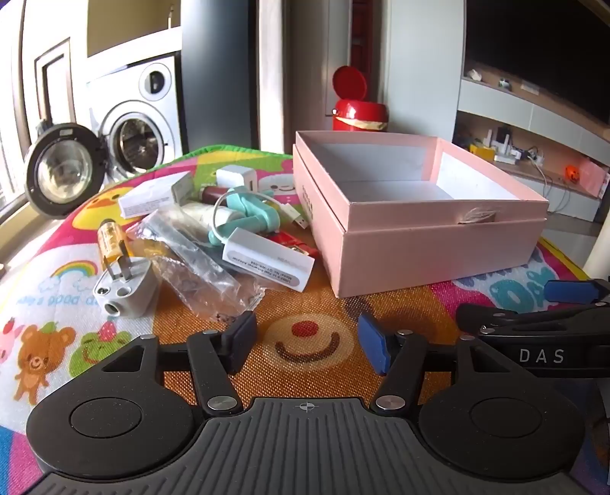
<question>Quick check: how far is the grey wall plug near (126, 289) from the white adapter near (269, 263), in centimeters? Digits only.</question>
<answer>9.9</answer>
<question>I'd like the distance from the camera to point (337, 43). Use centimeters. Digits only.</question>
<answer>111.7</answer>
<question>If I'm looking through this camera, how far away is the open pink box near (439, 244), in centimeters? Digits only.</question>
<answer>17.6</answer>
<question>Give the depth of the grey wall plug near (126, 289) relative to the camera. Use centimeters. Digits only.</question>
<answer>16.0</answer>
